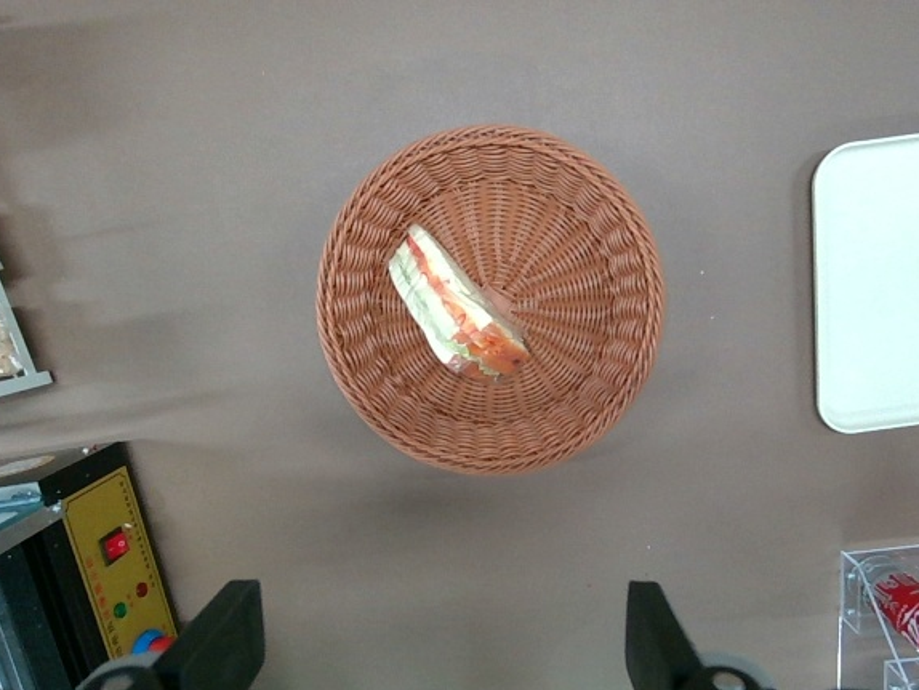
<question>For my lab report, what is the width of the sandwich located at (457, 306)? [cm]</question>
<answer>5.9 cm</answer>
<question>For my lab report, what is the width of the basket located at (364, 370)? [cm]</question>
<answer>29.0 cm</answer>
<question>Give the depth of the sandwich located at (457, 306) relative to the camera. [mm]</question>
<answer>504 mm</answer>
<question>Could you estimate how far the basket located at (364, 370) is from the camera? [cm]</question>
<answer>55.5 cm</answer>
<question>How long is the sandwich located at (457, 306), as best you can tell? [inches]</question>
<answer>5.5 in</answer>
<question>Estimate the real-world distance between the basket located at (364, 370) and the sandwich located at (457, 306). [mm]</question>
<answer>112 mm</answer>
